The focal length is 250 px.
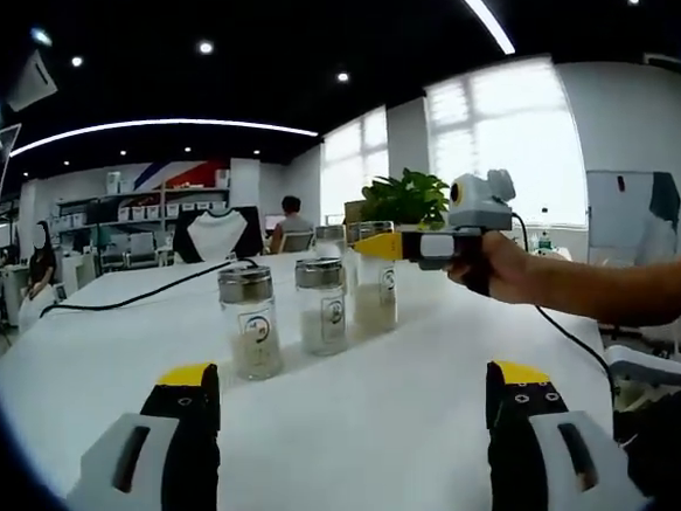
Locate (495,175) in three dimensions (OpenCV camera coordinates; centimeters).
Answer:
(16.1, -8.4, 20.9)

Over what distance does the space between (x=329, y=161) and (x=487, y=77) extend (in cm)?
294.0

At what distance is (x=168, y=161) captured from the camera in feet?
12.79

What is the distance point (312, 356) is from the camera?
213mm

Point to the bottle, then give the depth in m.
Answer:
(375,277), 0.252 m

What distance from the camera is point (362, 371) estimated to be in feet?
0.61

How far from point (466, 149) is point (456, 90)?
2.490 feet

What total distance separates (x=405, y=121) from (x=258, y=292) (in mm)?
3181

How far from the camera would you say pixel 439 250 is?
0.21m

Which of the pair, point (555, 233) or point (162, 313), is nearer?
point (162, 313)

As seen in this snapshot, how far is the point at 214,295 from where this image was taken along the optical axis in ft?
1.40

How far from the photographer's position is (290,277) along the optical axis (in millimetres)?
595

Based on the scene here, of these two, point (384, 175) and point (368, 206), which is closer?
point (368, 206)

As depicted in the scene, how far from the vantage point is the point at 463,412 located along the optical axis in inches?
4.69

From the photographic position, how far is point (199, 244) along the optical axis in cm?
102.7

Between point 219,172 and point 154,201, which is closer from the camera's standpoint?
point 154,201

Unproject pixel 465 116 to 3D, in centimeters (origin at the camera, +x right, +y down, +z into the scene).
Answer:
(132.2, -151.3, 209.0)

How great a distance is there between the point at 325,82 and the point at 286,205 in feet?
6.16
